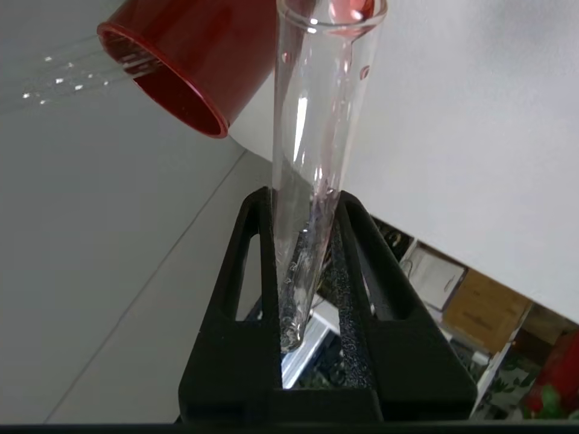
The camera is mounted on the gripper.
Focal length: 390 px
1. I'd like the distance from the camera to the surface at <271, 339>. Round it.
about 0.08 m
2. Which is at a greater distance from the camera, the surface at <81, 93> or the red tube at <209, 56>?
the surface at <81, 93>
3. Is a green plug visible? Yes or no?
no
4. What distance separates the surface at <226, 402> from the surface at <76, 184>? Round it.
about 0.41 m
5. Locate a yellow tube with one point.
I'd need a view that shows the yellow tube, and this one doesn't.
